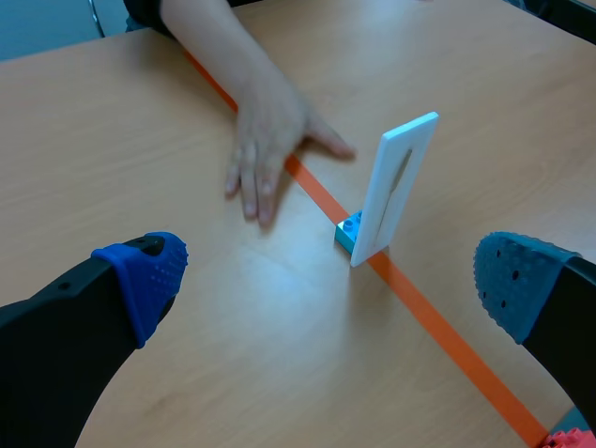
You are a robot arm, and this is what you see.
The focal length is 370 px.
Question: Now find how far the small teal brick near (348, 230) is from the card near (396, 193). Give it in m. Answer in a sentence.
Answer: Between the card near (396, 193) and the small teal brick near (348, 230), the distance is 0.066 m.

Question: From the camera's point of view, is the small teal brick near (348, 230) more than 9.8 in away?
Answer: Yep.

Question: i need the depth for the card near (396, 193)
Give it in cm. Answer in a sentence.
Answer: From the lens, the card near (396, 193) is about 27.7 cm away.

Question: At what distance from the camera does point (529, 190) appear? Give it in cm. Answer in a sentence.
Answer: The camera sees point (529, 190) at a depth of 39.3 cm.

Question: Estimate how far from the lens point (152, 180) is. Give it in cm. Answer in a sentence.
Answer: Along the camera's viewing axis, point (152, 180) is 37.9 cm out.

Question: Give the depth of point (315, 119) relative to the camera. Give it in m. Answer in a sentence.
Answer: Looking through the camera, point (315, 119) is about 0.411 m away.

